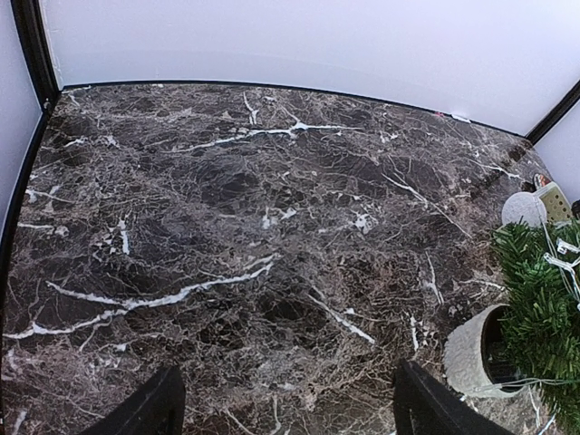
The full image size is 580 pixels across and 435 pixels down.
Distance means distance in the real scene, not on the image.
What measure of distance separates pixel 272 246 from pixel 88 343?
20.3 centimetres

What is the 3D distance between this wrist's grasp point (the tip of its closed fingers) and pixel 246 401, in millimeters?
178

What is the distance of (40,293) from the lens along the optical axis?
227 millimetres

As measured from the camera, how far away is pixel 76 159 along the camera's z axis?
308mm

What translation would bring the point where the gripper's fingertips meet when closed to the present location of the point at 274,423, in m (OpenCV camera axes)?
(-0.009, 0.123, 0.136)

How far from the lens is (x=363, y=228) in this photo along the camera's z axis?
0.36 metres

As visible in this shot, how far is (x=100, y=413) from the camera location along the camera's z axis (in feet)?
0.64

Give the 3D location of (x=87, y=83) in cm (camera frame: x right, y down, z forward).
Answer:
(-31.0, -21.5, 39.6)

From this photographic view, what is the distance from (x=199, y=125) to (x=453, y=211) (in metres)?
0.38

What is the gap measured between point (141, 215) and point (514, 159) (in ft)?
2.49

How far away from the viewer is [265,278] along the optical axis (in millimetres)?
298

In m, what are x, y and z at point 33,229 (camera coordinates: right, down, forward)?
(-0.261, 0.011, 0.254)

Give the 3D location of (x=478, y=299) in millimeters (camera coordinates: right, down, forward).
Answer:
(264, 108, 350)

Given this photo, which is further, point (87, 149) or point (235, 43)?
point (235, 43)

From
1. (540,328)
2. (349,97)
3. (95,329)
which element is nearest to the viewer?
(540,328)

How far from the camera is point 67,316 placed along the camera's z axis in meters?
0.23

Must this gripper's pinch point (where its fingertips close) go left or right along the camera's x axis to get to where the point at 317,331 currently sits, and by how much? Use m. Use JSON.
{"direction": "right", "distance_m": 0.031}

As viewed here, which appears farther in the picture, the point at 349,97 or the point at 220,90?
the point at 349,97

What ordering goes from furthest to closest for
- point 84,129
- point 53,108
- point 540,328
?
point 53,108 → point 84,129 → point 540,328

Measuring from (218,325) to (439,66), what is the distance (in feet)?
1.87

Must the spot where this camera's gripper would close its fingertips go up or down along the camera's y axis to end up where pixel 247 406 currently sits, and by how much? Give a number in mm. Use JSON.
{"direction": "down", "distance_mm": 106}

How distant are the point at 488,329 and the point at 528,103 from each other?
698mm

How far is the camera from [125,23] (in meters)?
0.33

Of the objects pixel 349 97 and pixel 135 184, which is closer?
pixel 135 184

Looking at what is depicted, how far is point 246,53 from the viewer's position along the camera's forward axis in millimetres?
424

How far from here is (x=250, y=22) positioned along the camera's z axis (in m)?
0.38

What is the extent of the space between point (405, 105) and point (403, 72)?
0.285 ft
